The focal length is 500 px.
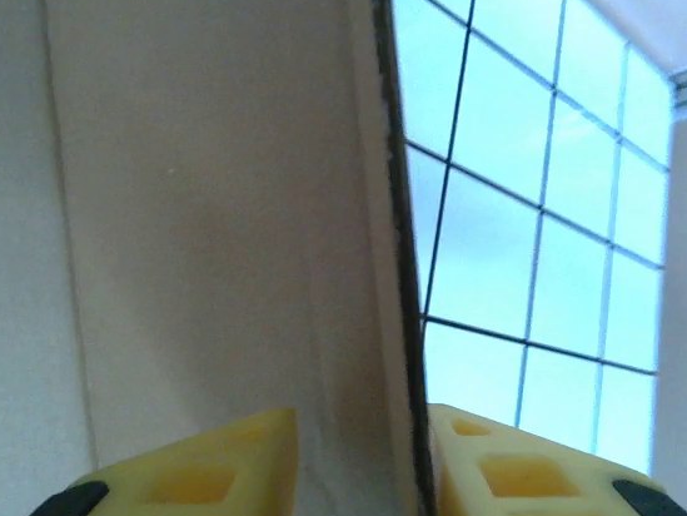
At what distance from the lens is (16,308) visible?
18.6cm

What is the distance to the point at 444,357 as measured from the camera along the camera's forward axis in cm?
30.7

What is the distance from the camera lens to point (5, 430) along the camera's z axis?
182 millimetres

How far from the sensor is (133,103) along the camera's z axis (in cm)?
18.1

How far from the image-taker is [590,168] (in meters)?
0.41

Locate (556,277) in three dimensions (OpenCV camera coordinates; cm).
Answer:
(16.3, 1.5, 37.6)

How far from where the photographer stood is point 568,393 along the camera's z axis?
14.87 inches

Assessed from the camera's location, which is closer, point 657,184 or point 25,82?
point 25,82

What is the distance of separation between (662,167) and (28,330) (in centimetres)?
54.1

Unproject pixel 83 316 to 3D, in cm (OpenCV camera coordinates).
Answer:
(-10.3, 2.3, 19.6)

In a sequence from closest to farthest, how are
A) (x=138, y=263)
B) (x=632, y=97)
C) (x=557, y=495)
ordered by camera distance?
1. (x=557, y=495)
2. (x=138, y=263)
3. (x=632, y=97)

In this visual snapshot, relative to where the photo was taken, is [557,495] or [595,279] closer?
[557,495]

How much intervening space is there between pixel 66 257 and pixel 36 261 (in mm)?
10

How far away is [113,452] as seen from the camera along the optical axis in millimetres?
191

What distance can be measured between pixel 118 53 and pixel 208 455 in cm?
16.5

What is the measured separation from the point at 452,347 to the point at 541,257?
0.11m

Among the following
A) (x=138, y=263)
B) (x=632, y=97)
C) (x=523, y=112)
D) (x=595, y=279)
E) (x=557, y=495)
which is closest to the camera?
(x=557, y=495)

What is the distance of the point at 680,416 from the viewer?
18.18 inches

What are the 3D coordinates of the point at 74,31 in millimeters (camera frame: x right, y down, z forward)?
(-105, -88, 190)

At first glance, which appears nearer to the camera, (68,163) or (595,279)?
(68,163)

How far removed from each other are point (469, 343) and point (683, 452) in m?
0.30

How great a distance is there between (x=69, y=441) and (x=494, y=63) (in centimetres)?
33.7

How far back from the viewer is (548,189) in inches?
14.76
